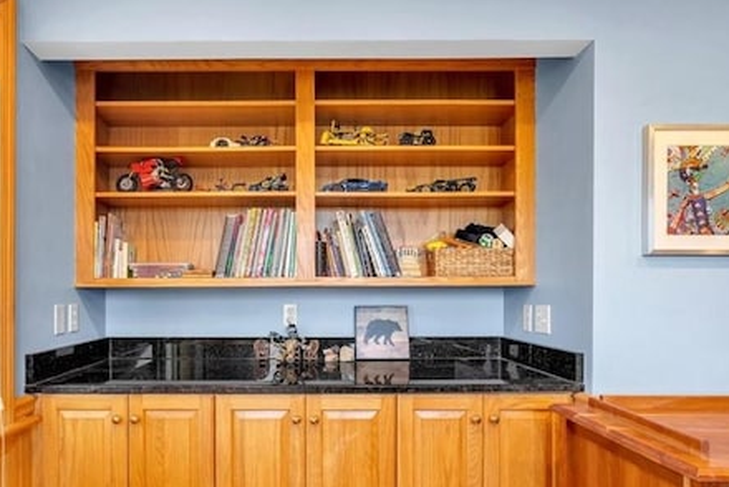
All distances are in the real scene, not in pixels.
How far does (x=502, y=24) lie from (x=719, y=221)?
3.11ft

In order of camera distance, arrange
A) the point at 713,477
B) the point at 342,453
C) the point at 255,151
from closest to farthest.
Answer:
the point at 713,477
the point at 342,453
the point at 255,151

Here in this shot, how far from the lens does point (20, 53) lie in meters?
1.86

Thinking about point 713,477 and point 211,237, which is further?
point 211,237

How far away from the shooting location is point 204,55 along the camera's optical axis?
2038 mm

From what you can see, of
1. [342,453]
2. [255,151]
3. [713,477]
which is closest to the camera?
[713,477]

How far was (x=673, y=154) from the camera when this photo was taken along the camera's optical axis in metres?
1.99

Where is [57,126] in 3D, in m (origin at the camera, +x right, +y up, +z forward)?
(-1.15, 0.44, 2.07)

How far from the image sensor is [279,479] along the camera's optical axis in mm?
1854

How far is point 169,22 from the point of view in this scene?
1930 millimetres

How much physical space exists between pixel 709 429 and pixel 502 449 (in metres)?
0.59

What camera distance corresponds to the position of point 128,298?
246 cm

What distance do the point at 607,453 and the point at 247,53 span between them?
1.74m

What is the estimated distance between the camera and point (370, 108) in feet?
7.81

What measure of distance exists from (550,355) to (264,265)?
116cm

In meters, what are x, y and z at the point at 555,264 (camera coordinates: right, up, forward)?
(0.70, -0.08, 2.22)

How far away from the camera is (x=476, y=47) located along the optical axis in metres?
2.10

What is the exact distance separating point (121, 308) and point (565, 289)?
184 cm

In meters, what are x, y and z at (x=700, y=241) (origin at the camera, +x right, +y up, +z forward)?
(1.06, 0.00, 1.97)

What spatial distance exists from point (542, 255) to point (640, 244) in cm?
39

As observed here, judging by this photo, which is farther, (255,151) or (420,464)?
(255,151)

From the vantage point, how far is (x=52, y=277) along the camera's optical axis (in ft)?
6.56

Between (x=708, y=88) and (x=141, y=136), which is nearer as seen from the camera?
(x=708, y=88)
